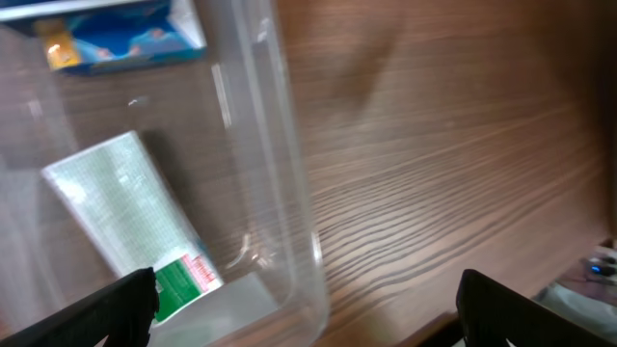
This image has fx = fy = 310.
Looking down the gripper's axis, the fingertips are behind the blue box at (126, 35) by 0.120 m.
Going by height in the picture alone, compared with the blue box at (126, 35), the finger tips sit lower.
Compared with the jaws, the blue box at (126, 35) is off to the left.
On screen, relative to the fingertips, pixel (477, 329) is lower.
